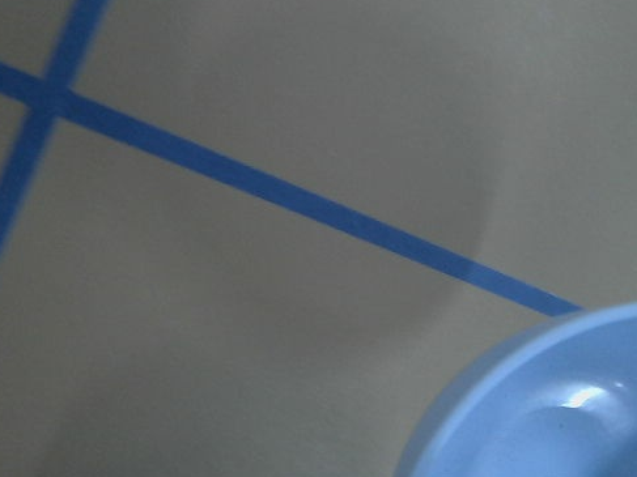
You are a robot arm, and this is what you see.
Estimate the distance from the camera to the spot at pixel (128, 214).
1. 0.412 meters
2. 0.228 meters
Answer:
2
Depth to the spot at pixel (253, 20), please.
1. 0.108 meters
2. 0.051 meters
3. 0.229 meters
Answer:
3
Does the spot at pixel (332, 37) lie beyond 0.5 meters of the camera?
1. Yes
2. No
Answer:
2
